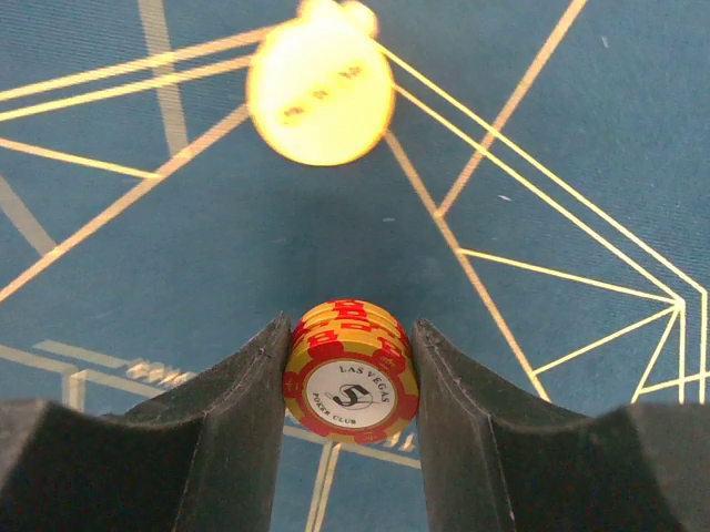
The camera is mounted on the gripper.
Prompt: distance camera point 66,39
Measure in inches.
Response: 6.2 in

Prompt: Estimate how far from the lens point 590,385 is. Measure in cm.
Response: 17.3 cm

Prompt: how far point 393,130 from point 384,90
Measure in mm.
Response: 14 mm

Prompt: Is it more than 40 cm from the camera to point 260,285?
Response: No

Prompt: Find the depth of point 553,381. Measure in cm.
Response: 17.4 cm

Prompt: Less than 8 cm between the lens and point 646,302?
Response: No

